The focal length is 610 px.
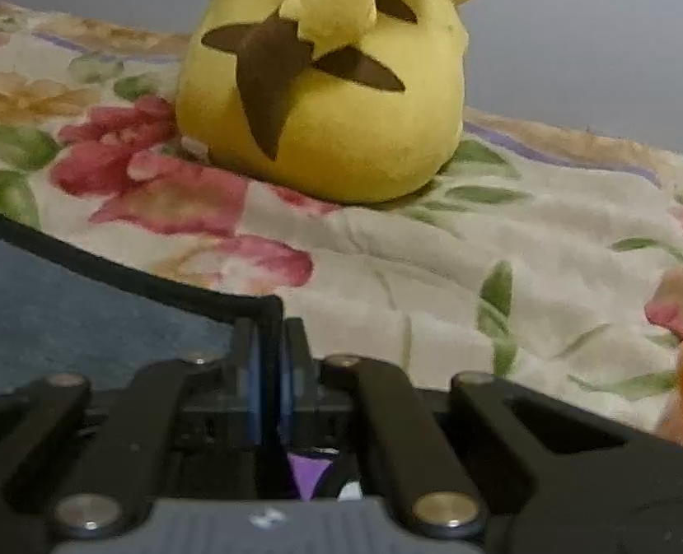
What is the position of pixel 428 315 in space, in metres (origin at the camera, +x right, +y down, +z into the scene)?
(0.052, 0.024, 0.364)

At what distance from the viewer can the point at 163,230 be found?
15.01 inches

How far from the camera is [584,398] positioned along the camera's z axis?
1.044 feet

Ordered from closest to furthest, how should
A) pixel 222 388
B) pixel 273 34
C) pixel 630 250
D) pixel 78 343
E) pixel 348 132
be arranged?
pixel 222 388 → pixel 78 343 → pixel 273 34 → pixel 348 132 → pixel 630 250

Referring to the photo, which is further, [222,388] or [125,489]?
[222,388]

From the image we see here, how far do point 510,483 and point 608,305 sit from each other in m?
0.39

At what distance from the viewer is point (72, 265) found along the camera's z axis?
0.546 ft

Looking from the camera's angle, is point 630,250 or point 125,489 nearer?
point 125,489

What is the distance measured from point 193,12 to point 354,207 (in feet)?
3.92

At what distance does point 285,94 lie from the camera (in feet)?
1.30

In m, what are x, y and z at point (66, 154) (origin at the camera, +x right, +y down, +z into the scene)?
(-0.211, -0.091, 0.429)

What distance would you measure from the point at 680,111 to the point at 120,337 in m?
1.50

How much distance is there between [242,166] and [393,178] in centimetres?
11.4

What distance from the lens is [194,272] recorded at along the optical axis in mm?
352

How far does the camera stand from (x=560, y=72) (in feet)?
4.33

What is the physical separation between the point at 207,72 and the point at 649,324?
0.38 metres

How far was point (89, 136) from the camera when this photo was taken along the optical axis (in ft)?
1.54

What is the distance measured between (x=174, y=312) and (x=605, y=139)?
0.66 metres

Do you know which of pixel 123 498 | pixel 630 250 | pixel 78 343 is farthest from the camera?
pixel 630 250

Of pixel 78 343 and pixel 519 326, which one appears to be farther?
pixel 519 326

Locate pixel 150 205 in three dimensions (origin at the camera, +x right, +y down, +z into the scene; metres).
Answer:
(-0.130, -0.047, 0.399)

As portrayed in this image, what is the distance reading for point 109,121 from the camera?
1.651ft

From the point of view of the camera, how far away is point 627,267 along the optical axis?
46.7 centimetres
